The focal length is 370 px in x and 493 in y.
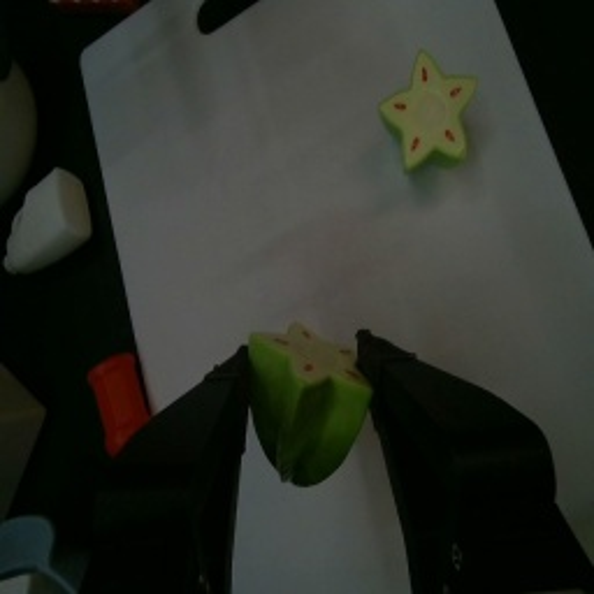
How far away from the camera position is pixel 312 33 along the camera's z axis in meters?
0.22

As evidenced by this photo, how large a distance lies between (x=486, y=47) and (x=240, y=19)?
14.9 cm

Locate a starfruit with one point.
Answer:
[309, 400]

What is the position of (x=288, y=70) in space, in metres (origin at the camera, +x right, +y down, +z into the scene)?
(-0.006, -0.106, 0.223)

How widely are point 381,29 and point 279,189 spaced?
0.303ft

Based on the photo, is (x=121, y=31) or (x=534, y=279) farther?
(x=121, y=31)

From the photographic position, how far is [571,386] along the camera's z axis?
176 mm

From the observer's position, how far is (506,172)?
0.19 m

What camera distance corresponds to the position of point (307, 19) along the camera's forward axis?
224 millimetres

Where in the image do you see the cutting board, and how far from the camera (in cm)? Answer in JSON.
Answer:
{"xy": [277, 186], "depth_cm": 21.9}

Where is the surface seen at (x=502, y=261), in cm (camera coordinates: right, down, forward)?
(10.6, -1.5, 18.7)

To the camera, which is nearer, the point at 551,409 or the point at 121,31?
the point at 551,409

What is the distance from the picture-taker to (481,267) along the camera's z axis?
0.19 m

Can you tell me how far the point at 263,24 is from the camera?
230mm

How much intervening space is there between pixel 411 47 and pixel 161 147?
16.3 cm

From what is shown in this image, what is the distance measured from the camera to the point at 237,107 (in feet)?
0.75

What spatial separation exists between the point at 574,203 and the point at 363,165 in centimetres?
10.8

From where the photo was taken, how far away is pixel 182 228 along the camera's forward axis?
0.761ft
